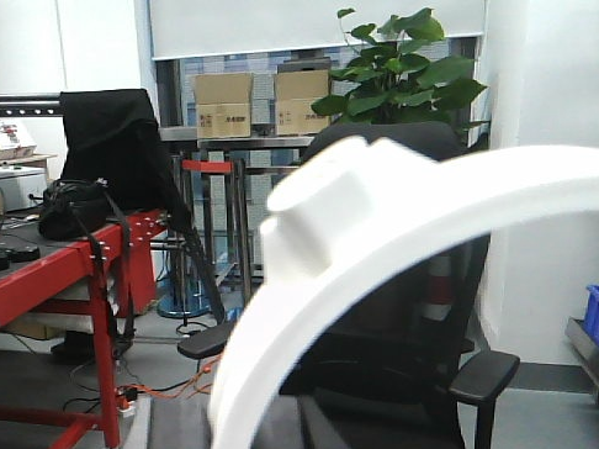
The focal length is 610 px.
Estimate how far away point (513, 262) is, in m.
2.21
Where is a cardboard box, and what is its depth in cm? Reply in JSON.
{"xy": [222, 95], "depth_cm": 285.3}
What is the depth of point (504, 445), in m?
2.02
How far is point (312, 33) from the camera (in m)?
3.16
